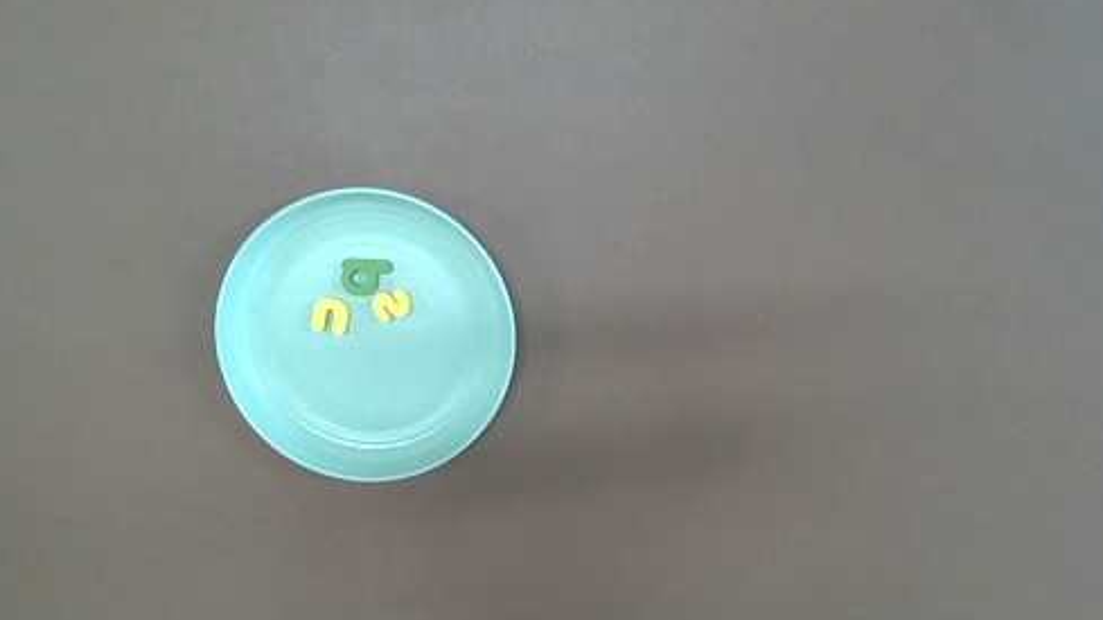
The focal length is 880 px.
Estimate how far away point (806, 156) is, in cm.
57.9
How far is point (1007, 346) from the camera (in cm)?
61.2
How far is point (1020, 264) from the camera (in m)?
0.599
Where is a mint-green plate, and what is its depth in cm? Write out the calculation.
Location: (355, 395)
Endpoints: (215, 335), (515, 335)
Span in the image = 515 - 215 = 300 px
True span ~ 19.9 cm
Distance from the camera = focal length * true span / span in the image = 880 * 19.9 / 300 = 58.4 cm
